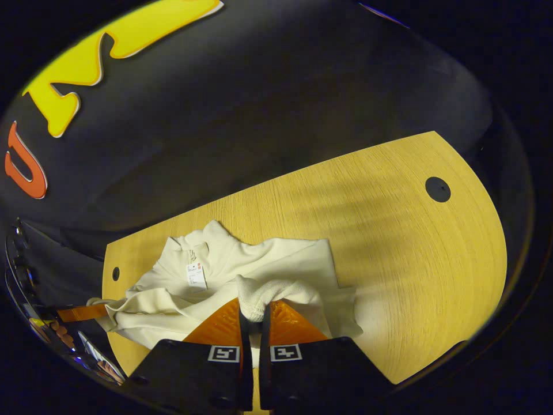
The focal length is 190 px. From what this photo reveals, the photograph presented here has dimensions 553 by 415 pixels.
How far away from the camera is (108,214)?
1.132 feet

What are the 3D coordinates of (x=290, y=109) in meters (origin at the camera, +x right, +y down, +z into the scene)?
(0.025, -0.165, 0.238)

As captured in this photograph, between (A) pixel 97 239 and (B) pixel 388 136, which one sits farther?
(A) pixel 97 239

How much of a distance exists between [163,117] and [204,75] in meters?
0.094

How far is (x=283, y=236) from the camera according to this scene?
11.88 inches

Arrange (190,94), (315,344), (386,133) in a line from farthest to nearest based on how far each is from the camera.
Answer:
1. (386,133)
2. (190,94)
3. (315,344)

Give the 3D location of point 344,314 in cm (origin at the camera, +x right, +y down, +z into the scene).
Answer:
(9.7, 16.0, 19.8)

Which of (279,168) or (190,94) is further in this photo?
(279,168)

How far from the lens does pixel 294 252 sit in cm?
27.3

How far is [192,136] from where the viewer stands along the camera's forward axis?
0.808ft

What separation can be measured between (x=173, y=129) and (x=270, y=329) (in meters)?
0.299

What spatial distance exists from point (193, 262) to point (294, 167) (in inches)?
11.31

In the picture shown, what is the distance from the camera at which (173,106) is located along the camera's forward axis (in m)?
0.192

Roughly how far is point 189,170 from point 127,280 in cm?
41.4

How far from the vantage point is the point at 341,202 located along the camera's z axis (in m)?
0.300

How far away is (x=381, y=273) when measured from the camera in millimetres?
217

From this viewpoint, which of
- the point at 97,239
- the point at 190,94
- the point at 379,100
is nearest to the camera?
the point at 190,94

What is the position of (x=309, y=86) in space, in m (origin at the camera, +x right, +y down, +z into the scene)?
(0.053, -0.192, 0.205)

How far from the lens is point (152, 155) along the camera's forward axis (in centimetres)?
25.3

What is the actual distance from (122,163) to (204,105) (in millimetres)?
202

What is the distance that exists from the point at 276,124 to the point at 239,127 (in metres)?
0.056

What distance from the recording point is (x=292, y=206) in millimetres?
325

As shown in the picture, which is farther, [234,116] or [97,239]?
[97,239]
